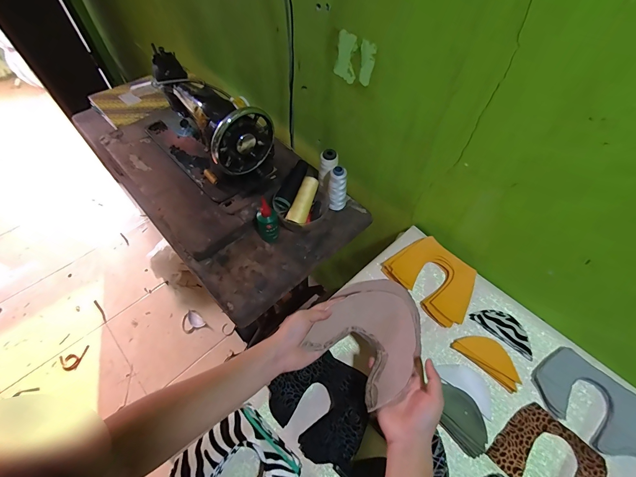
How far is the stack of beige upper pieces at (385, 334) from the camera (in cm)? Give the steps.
Edges: (332, 296), (411, 376)
Real size ~ 17.5 cm
Size in pixels = sqrt((411 - 332)**2 + (376 - 296)**2) = 112 px
Focal length ~ 310 px
Distance = focal length * real size / size in pixels = 310 * 17.5 / 112 = 48.4 cm
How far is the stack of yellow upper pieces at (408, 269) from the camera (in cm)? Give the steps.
Edges: (393, 255), (463, 320)
Real size ~ 19.2 cm
Size in pixels = sqrt((463 - 393)**2 + (320 - 255)**2) = 96 px
Distance = focal length * real size / size in pixels = 310 * 19.2 / 96 = 62.0 cm
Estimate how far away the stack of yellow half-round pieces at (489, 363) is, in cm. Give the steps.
Edges: (459, 338), (520, 384)
Real size ~ 13.4 cm
Size in pixels = sqrt((520 - 459)**2 + (384 - 338)**2) = 76 px
Distance = focal length * real size / size in pixels = 310 * 13.4 / 76 = 54.7 cm
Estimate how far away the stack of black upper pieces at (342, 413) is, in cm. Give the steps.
Edges: (327, 351), (327, 463)
Real size ~ 18.1 cm
Size in pixels = 463 - 351 = 112 px
Distance = focal length * real size / size in pixels = 310 * 18.1 / 112 = 50.1 cm
